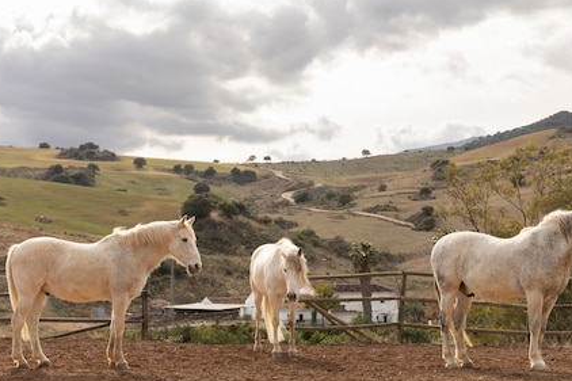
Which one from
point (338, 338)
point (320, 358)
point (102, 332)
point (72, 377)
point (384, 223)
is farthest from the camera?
point (384, 223)

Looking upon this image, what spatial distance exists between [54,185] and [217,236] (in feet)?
90.4

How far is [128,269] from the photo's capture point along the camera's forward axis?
10683 millimetres

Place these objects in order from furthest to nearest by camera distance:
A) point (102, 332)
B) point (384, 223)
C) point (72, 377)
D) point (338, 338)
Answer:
point (384, 223) → point (102, 332) → point (338, 338) → point (72, 377)

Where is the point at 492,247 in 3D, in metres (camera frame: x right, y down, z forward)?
(3.02, 0.83, 10.86)

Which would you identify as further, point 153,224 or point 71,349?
point 71,349

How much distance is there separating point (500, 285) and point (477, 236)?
0.87 meters

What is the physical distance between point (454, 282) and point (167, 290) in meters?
33.3

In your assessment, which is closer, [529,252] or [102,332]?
[529,252]

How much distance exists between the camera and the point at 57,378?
31.8 ft

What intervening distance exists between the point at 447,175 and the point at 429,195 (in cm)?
5099

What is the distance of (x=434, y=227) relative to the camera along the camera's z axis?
61.7m

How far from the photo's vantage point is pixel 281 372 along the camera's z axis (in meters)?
10.7

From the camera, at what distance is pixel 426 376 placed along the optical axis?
10.0m

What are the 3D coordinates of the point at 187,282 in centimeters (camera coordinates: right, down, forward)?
(-584, 548, 4522)

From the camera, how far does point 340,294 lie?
43677mm

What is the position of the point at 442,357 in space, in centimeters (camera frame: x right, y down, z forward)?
(244, 259, 1168)

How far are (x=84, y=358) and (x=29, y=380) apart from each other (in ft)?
7.97

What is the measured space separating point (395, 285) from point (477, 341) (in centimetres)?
2883

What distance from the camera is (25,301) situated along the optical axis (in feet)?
34.0

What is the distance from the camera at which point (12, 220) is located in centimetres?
5368

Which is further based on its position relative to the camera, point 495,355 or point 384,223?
point 384,223

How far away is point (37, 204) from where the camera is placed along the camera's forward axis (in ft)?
208
